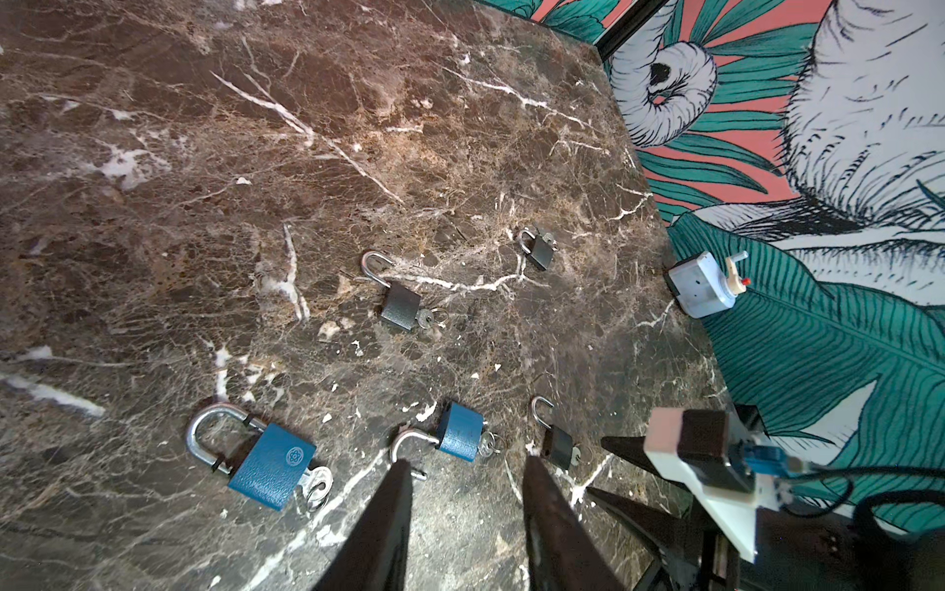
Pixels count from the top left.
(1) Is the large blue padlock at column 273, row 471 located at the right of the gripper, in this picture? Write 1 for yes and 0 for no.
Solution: 0
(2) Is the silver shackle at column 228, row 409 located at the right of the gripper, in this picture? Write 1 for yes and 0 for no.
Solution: 0
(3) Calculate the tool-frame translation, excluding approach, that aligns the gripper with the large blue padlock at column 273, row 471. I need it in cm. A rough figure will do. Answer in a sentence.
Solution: To line the gripper up with the large blue padlock at column 273, row 471 in its own frame, it should move 11 cm to the left and 10 cm down.
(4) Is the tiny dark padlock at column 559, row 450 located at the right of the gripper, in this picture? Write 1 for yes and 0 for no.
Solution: 1
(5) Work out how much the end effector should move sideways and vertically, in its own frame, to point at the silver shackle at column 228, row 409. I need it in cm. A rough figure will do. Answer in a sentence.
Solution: The sideways and vertical offset from the gripper's axis to the silver shackle at column 228, row 409 is 14 cm to the left and 7 cm down.
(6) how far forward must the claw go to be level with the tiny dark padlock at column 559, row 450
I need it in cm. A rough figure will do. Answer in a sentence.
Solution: Along where the gripper points, the separation between its tips and the tiny dark padlock at column 559, row 450 is 16 cm.
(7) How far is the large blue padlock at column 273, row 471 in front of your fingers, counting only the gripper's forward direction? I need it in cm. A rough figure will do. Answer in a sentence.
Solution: Only counting the approach direction, the large blue padlock at column 273, row 471 is forward of the fingertip plane by 7 cm.
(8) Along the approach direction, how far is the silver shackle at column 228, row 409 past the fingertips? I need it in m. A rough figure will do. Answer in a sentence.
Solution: The silver shackle at column 228, row 409 lies ahead of the gripper tips, along the gripper axis, by 0.09 m.
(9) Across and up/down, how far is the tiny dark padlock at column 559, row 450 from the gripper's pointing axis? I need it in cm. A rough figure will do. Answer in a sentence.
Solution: The alignment correction needed for the tiny dark padlock at column 559, row 450 in the tool frame is 10 cm to the right and 20 cm down.
